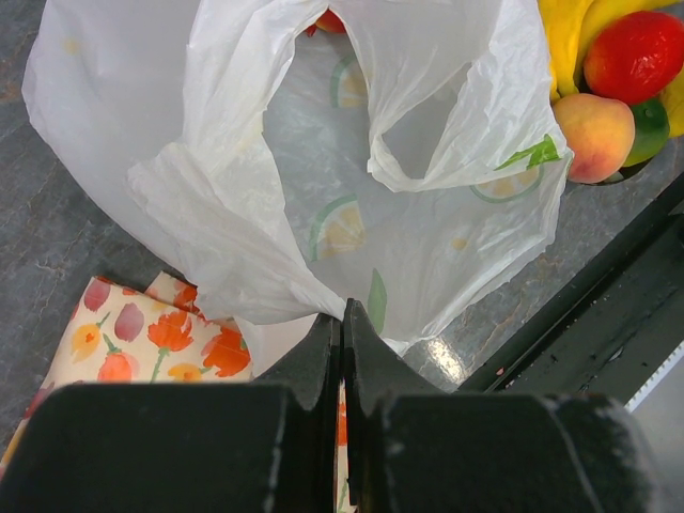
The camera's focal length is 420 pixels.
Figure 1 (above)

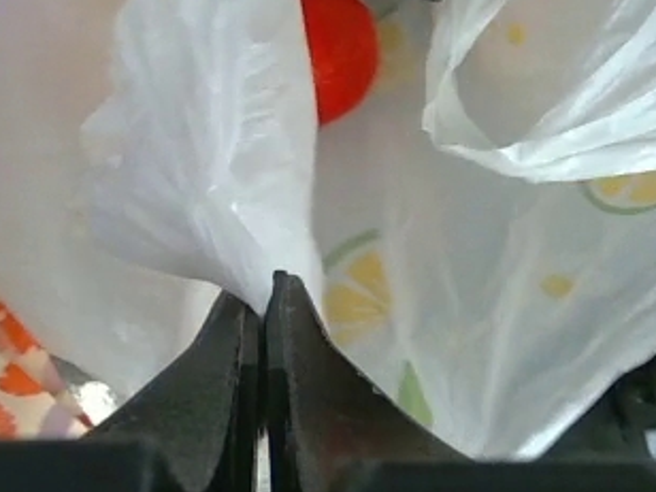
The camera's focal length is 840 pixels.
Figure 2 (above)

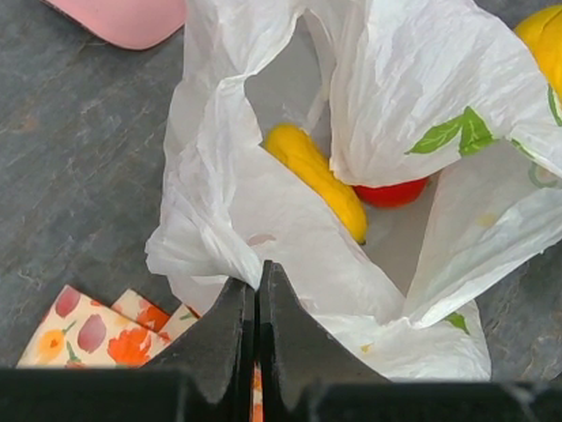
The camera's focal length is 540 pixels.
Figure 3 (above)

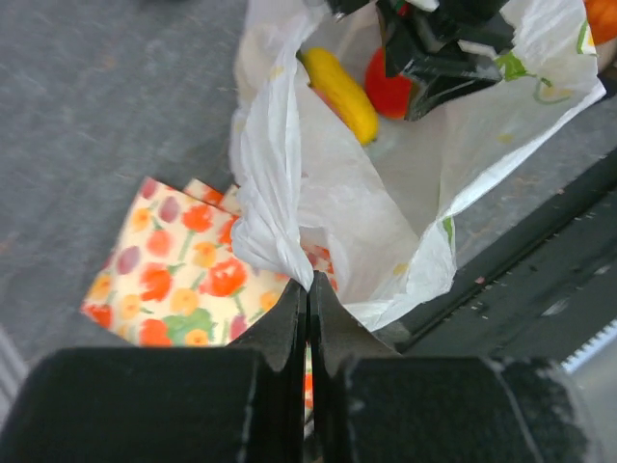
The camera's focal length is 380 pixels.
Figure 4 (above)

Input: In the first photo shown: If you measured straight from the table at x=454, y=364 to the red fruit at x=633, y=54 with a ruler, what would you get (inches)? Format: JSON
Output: {"result_in": 12.3}
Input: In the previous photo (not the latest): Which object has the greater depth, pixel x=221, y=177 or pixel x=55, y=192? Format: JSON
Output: {"result": "pixel x=55, y=192"}
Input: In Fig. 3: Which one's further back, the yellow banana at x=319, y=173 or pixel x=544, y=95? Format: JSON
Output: {"result": "yellow banana at x=319, y=173"}
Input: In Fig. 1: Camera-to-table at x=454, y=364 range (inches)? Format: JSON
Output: {"result_in": 16.2}
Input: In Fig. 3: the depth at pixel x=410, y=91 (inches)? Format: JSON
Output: {"result_in": 12.4}
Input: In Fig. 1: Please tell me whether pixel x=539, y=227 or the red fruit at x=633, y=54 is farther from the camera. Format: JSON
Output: {"result": "red fruit at x=633, y=54"}
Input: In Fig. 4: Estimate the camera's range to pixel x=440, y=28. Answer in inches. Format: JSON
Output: {"result_in": 7.9}
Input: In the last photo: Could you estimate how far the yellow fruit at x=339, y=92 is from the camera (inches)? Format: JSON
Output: {"result_in": 16.1}
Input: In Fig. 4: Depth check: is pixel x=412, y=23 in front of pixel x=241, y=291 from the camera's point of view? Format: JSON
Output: {"result": true}
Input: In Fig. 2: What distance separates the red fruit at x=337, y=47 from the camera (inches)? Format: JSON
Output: {"result_in": 16.2}
